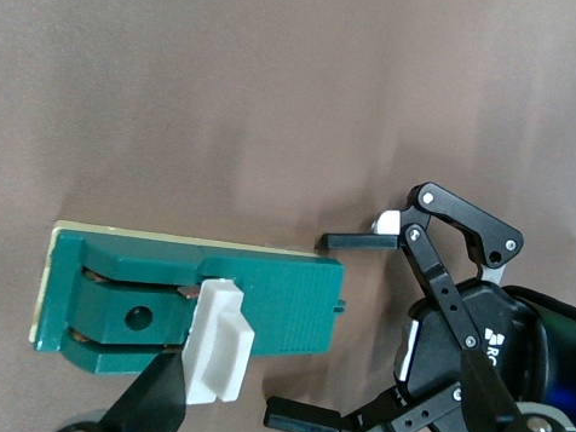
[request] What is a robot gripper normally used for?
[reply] It is used to grasp and hold objects so a robot can move them.
[request] what is distance of the object at (x=219, y=337) to the camera
[reply] ~15.2 centimetres
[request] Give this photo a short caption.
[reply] Black robot gripper beside a teal part
[request] Whats the length of the object at (x=219, y=337)
[reply] ~3.9 centimetres
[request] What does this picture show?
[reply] A teal plastic object with a pale edge and a white piece in front of it lies on a plain brownish surface, with a black jointed robot gripper on the right and another black part at the bottom left.
